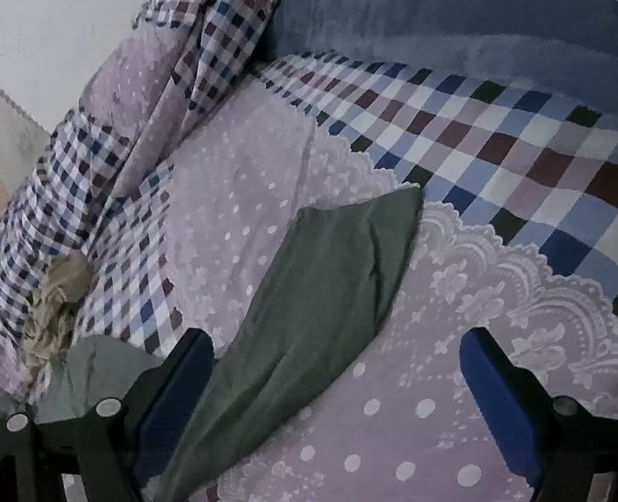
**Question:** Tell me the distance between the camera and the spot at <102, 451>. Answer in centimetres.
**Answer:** about 5.9 centimeters

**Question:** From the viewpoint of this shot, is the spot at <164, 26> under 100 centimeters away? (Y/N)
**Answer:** Y

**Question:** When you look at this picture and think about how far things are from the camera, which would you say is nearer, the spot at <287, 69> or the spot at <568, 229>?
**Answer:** the spot at <568, 229>

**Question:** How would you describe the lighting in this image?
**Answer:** The lighting is rather dim, with muted colours across the scene.

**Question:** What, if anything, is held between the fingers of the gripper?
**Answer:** Nothing is held.

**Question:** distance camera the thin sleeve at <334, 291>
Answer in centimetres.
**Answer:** about 25.1 centimeters

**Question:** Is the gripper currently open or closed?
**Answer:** It is open.

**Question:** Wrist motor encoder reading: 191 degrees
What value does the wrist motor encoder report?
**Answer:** 191 degrees

